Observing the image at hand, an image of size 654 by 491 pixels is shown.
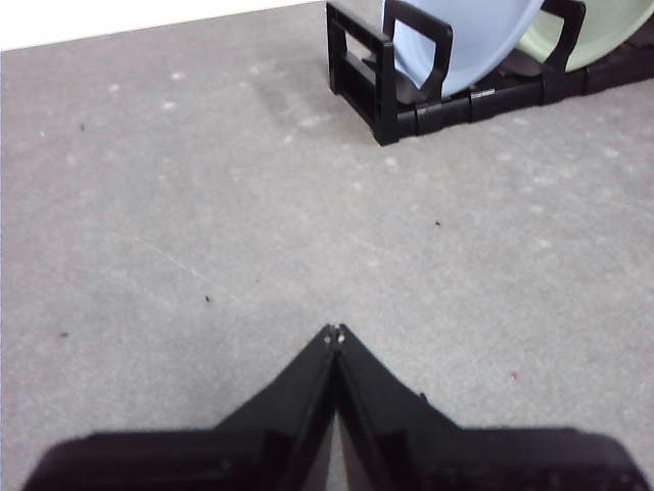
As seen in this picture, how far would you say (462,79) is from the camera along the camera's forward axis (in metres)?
0.354

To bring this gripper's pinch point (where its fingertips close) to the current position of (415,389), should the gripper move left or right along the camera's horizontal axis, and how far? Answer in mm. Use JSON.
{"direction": "right", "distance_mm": 36}

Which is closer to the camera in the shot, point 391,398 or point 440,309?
point 391,398

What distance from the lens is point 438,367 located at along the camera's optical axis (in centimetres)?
21.6

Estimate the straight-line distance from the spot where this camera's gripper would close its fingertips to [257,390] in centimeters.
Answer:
9.5

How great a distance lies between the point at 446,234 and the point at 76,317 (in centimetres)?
21.4

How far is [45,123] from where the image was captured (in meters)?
0.419

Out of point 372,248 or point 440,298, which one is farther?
point 372,248

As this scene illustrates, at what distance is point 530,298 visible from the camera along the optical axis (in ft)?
0.800

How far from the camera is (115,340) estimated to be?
237 mm

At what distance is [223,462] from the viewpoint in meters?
0.053

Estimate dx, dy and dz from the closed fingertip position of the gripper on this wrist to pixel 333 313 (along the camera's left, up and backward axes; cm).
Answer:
(0.1, -0.8, -11.1)

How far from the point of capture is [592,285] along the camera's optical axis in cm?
24.8

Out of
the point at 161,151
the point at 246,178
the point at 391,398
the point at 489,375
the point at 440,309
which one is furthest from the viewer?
the point at 161,151

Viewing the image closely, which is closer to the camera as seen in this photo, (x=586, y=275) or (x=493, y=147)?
(x=586, y=275)

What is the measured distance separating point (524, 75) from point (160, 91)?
13.52 inches

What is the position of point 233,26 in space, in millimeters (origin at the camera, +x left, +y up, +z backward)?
(133, 288, -609)

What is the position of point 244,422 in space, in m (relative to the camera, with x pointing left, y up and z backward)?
(0.015, -0.030, -0.080)

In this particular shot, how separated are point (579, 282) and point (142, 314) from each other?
9.22 inches

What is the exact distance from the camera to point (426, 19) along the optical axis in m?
0.362

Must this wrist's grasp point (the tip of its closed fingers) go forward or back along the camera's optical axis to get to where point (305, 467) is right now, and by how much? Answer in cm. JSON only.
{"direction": "back", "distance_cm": 4.9}

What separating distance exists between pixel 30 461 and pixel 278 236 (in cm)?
16.4

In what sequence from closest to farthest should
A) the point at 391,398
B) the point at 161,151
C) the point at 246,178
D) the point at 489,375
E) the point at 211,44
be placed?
the point at 391,398 → the point at 489,375 → the point at 246,178 → the point at 161,151 → the point at 211,44

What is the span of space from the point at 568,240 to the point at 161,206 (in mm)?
261

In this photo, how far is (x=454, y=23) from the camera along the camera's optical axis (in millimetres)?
386

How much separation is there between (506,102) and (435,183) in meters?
0.125

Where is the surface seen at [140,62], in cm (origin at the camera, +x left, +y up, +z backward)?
(21.8, 20.6, -52.4)
